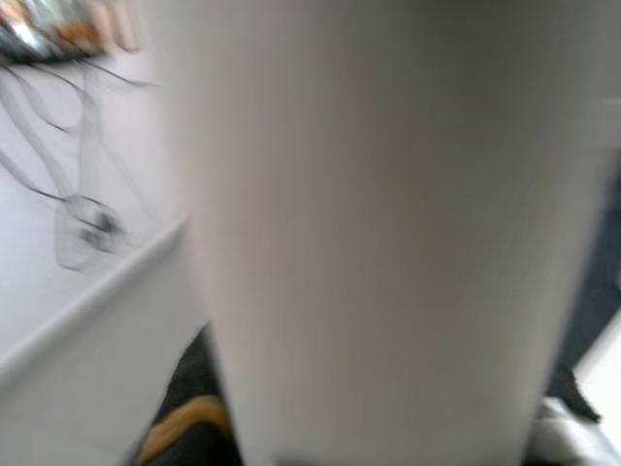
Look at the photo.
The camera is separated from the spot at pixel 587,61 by 4.5 cm.
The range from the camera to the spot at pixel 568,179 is 5.1 cm.
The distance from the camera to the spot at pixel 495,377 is 6.4 cm.
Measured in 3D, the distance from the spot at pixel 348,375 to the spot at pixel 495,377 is 2.4 cm.
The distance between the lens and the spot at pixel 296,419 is 7.0 cm.
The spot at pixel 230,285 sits 6.0 cm from the camera.
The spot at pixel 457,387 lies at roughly 6.4 cm from the camera.
